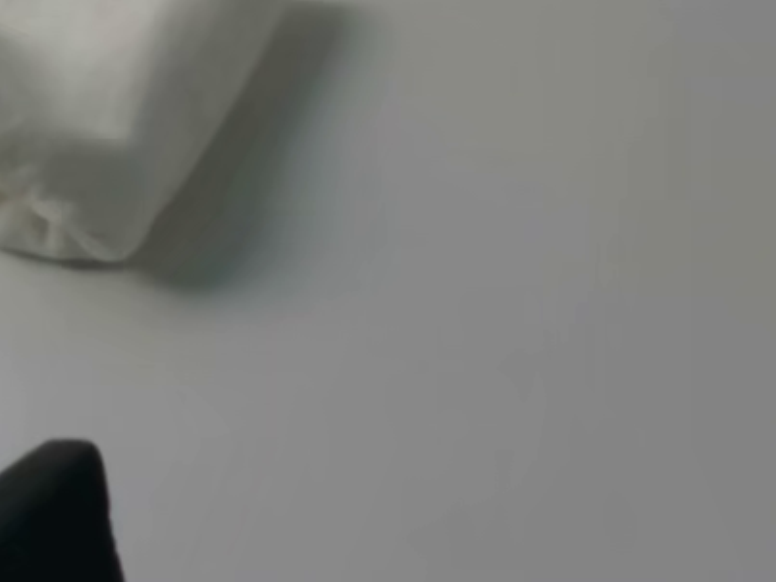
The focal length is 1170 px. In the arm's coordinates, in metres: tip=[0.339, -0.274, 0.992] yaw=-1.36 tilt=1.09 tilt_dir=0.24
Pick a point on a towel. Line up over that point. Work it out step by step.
Towel: at (76, 68)
Spot straight below the gripper: below the picture
Error right in the picture ≈ -0.183 m
Error up in the picture ≈ 0.283 m
Picture right, in the arm's axes = (cos(yaw), sin(yaw)) = (cos(-1.36), sin(-1.36)) = (0.209, -0.978)
Picture up, in the arm's axes = (-sin(yaw), cos(yaw)) = (0.978, 0.209)
Move = error right × picture right + error up × picture up = -0.183 × (0.209, -0.978) + 0.283 × (0.978, 0.209) = (0.239, 0.238) m
Target = tip + move = (0.339, -0.274) + (0.239, 0.238) = (0.578, -0.036) m
Distance to move = √(0.239² + 0.238²) = 0.337 m
Already lined up (within 0.02 m)? 0.337 ≥ 0.02, so no
